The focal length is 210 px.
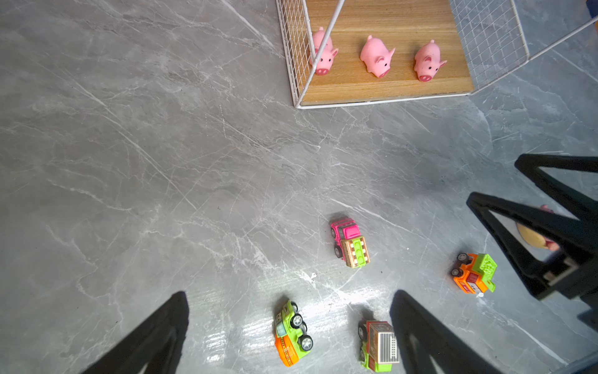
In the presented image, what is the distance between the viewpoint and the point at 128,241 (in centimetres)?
22.4

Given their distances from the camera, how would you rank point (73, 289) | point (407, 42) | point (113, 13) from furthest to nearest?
point (407, 42) → point (113, 13) → point (73, 289)

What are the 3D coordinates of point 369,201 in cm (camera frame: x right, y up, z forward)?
(10.6, -2.3, 28.5)

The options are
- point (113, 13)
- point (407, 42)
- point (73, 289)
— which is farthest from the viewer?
point (407, 42)

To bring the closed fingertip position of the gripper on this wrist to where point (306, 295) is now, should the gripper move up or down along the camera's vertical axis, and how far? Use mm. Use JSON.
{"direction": "down", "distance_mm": 75}

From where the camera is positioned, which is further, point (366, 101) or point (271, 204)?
point (366, 101)

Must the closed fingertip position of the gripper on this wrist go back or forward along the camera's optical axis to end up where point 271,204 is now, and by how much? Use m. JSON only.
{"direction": "forward", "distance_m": 0.165}

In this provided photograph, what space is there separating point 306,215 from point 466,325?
26.3cm

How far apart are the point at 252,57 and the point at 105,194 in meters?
0.23

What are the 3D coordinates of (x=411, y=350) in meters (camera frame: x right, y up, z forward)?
(0.047, -0.061, 0.082)

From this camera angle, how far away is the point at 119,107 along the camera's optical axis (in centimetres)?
24.1

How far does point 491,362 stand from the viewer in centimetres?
28.6

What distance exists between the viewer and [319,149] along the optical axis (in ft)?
0.93

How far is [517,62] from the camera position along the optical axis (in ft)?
1.27

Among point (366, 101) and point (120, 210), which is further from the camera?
point (366, 101)

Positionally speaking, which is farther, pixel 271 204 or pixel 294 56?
pixel 294 56

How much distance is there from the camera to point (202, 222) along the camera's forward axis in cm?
24.1

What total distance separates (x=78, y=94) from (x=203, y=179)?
6.36 inches

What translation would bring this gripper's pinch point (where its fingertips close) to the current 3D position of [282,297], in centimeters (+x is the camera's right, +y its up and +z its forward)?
(-0.9, -7.4, 15.2)

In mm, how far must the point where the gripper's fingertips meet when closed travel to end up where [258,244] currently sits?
160

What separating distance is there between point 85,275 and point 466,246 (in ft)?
1.55

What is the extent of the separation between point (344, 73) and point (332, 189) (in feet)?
0.50

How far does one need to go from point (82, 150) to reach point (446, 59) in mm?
507

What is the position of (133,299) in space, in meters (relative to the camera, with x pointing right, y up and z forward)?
(-0.163, -0.113, 0.217)

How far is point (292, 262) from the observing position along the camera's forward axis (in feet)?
0.83

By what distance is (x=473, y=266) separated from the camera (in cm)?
27.7

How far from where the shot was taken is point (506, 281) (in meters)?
0.31
